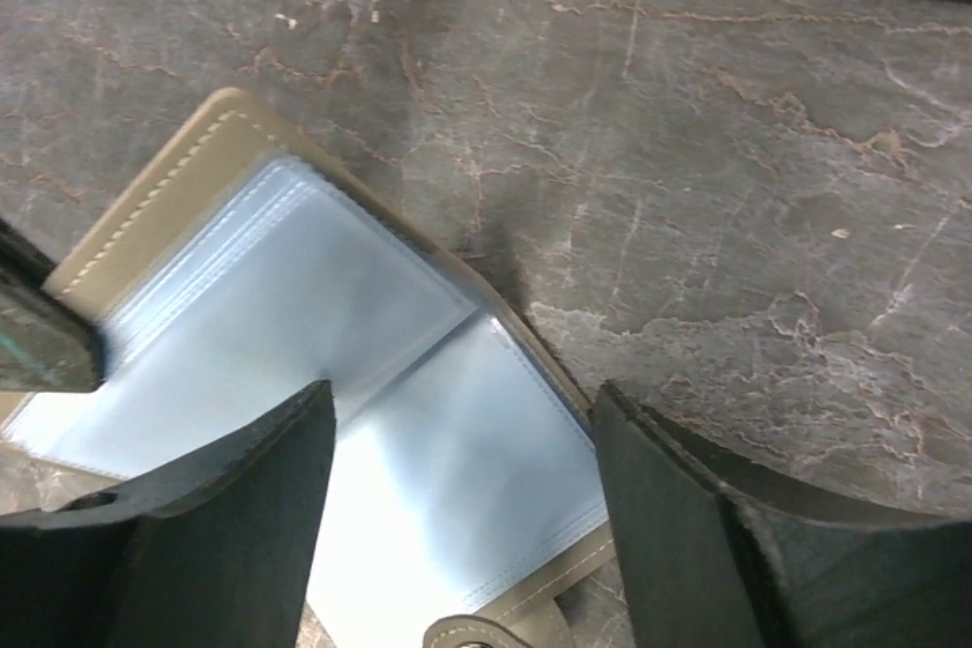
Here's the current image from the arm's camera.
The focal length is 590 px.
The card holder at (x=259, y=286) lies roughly 0.057m from the fingertips.
